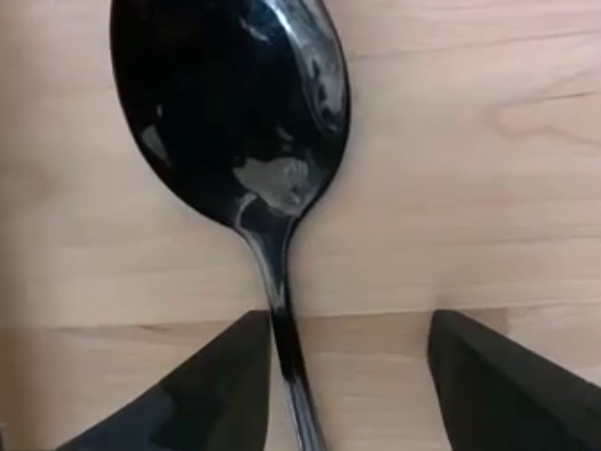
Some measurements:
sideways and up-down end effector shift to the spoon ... 0.8 inches left / 2.0 inches up
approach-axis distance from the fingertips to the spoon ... 0.2 inches
